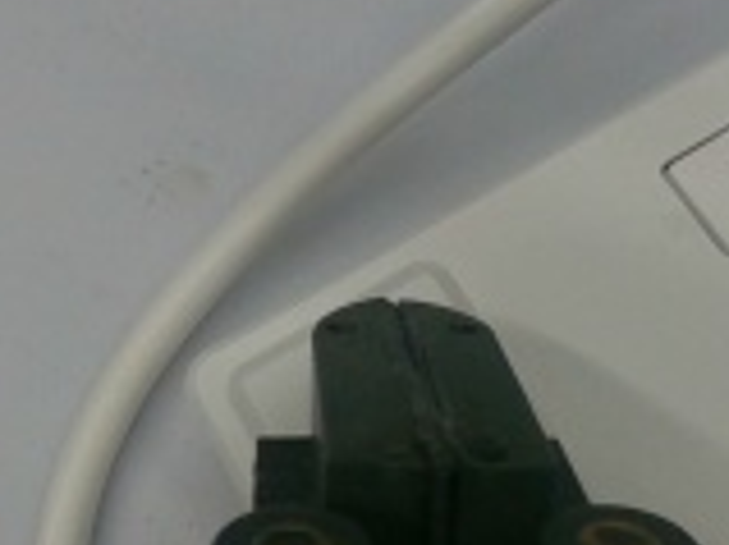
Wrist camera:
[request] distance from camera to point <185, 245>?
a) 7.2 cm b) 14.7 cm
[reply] b
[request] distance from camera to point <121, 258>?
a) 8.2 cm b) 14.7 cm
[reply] b
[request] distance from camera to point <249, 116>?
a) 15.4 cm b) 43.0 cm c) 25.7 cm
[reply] a
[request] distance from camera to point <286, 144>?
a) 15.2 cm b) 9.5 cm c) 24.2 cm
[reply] a
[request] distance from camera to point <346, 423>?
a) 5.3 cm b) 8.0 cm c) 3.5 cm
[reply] b
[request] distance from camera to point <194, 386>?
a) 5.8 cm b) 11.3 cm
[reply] b
